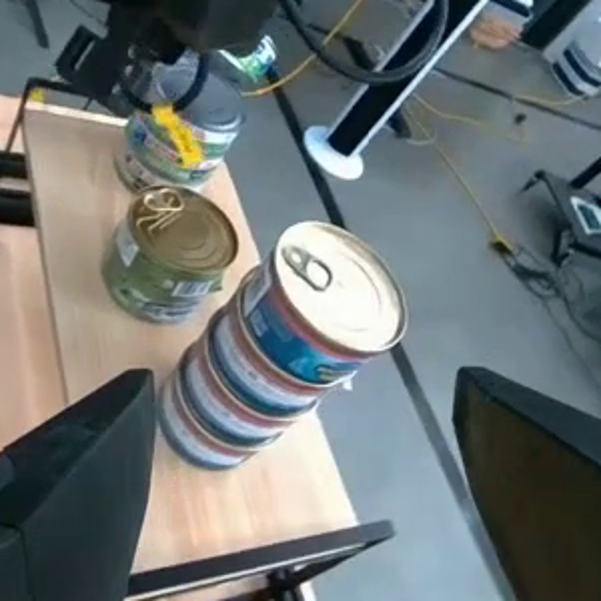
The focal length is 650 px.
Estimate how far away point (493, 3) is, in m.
2.718
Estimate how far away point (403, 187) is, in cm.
295.2
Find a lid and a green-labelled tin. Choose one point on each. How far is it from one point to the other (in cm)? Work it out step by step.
Lid: pixel (341, 285), depth ~ 35.9 cm
Green-labelled tin: pixel (171, 253), depth ~ 45.4 cm
Difference across the image ~ 10.8 cm
Depth difference = 45.4 - 35.9 = 9.5 cm
Straight-line distance = sqrt(difference across the image**2 + depth difference**2) = sqrt(10.8**2 + 9.5**2) = 14.4 cm
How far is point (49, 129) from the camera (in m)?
0.557
